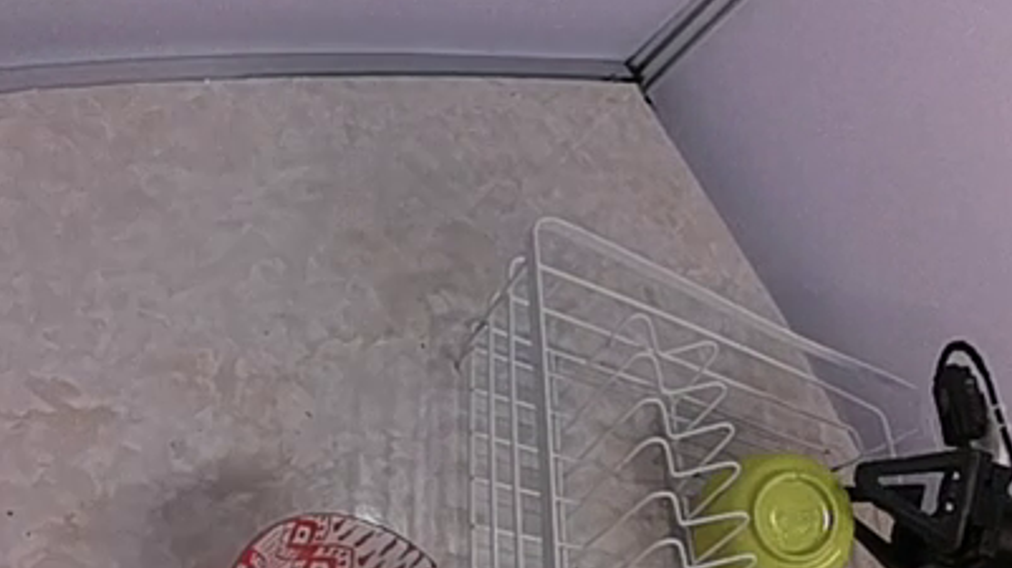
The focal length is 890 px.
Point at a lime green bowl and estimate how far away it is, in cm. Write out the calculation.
Position in the image: (783, 556)
Edge pixels: (692, 535), (854, 535)
Apparent size = 854 - 692 = 162 px
True size ~ 10.6 cm
Depth = focal length * true size / apparent size = 890 * 10.6 / 162 = 58.2 cm
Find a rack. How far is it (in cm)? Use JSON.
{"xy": [622, 384], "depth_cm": 66.0}
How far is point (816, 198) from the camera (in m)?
0.88
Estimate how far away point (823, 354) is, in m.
0.88
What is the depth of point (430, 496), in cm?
51.1
